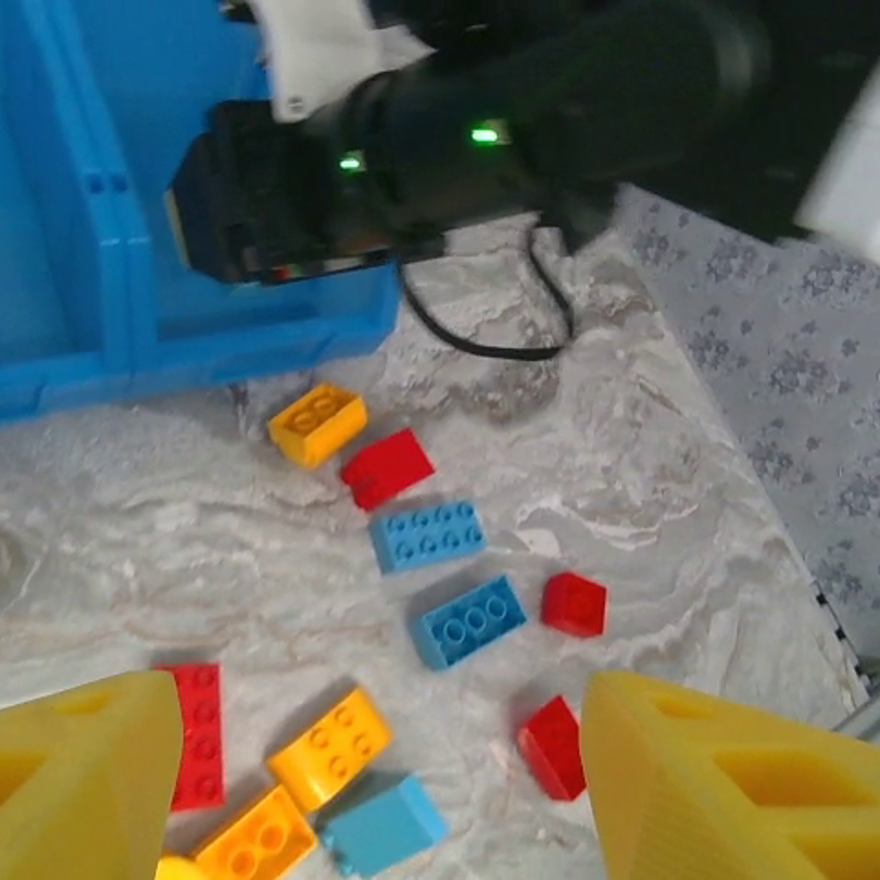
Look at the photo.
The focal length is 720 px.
Would rotating the camera to the right push the blue bin located at x=160, y=63 further from the centre of view?
(a) yes
(b) no
=> (a)
To tow the blue bin located at x=160, y=63 further from the centre of the photo, which side of it should the rope be tied to, right or left?
(a) left
(b) right
=> (a)
